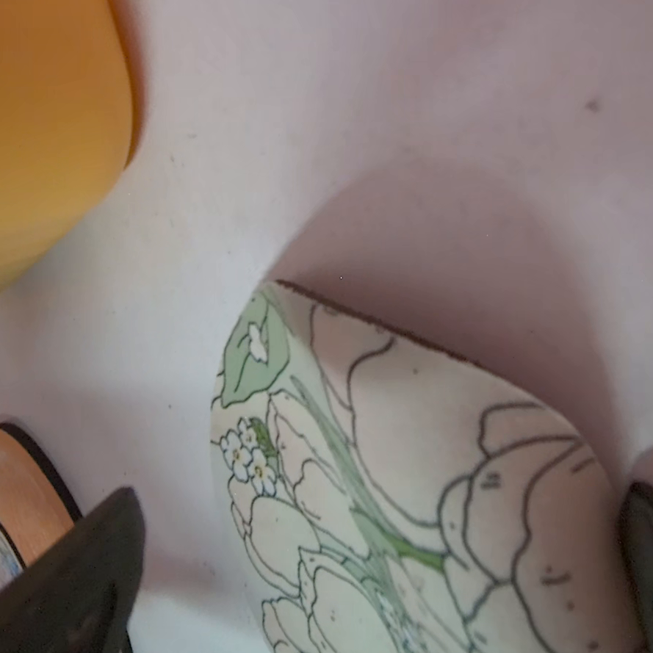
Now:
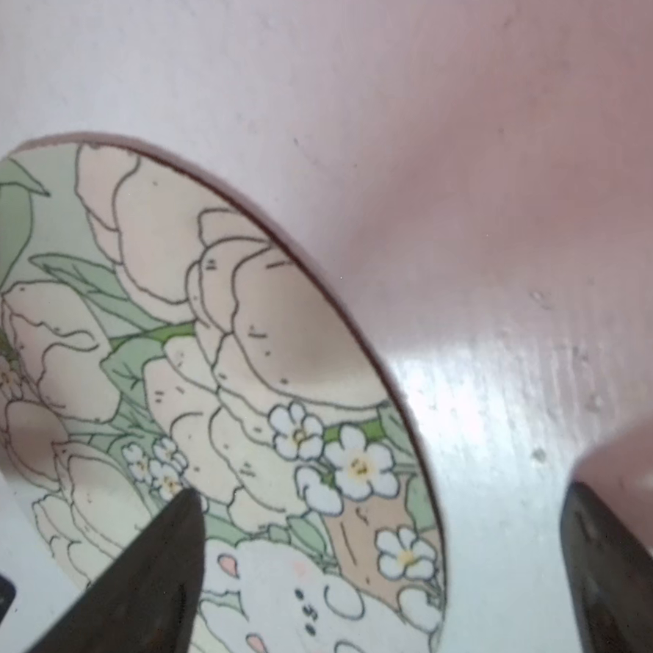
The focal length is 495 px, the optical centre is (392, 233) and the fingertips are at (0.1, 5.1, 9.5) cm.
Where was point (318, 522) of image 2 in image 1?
out of view
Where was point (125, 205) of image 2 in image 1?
[363, 388]
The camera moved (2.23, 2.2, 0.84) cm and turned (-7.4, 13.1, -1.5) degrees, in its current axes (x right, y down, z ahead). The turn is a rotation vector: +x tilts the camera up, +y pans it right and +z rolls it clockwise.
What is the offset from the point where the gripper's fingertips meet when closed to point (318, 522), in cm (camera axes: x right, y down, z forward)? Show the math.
Same point in image 1: out of view, so can't triangulate
Depth by eye ≈ 12.5 cm
Right of the camera ≈ -1.9 cm
Down from the camera ≈ 6.8 cm
Offset = (right, down, depth) - fingertips = (-1.9, 6.8, 12.5) - (0.1, 5.1, 9.5) = (-2.0, 1.7, 3.0) cm
Would closing now pinch that exact spot? no
